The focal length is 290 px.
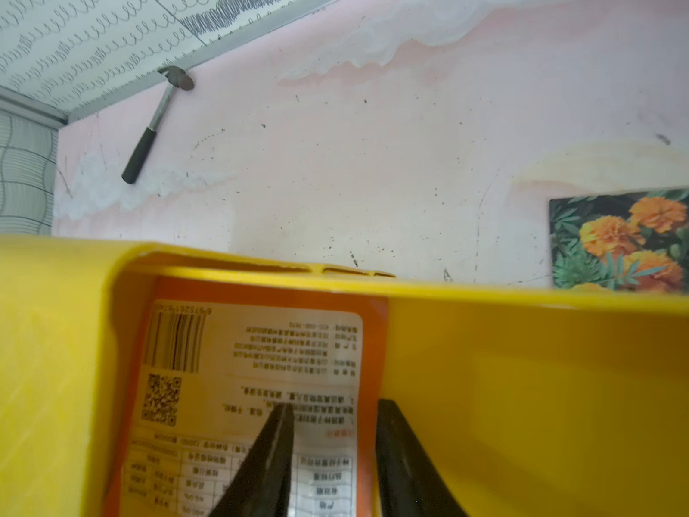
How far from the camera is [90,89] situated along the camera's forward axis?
0.47m

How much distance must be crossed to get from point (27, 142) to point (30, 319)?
2.308 ft

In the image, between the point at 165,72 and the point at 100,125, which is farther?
the point at 100,125

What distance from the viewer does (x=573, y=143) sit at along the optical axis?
0.699ft

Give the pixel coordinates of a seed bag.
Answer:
(261, 357)

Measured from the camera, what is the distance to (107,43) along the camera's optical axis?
38.3 centimetres

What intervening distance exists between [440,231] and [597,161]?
0.362ft

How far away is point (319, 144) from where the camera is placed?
294 millimetres

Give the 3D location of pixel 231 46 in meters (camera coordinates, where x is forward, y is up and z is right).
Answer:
(0.357, 0.252, -0.144)

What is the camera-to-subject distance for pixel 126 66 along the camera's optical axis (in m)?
0.43

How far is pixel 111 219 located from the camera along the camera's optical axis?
423 millimetres

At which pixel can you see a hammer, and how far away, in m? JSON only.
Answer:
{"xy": [146, 138], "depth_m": 0.391}

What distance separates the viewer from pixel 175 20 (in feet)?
1.17

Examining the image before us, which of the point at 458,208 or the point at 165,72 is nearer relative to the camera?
the point at 458,208

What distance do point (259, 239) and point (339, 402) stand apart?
248 millimetres

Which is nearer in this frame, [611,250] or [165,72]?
[611,250]

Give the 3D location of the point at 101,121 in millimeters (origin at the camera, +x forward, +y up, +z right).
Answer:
(455, 211, -402)

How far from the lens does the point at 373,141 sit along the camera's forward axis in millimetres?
272

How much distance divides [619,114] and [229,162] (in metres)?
0.35
